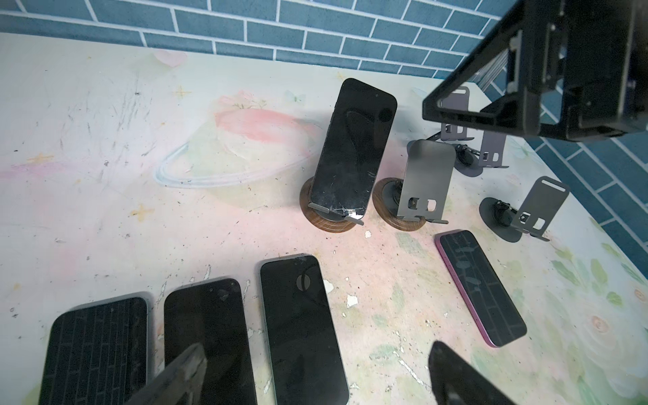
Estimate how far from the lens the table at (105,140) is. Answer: I'd say 11.9 in.
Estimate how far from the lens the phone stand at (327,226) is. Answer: I'd say 12.2 in.
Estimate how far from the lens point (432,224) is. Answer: I'd say 14.4 in.
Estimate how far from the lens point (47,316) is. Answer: I'd say 8.1 in.
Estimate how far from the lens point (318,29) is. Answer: I'd say 19.3 in.
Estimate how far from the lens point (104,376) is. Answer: I'd say 7.4 in.
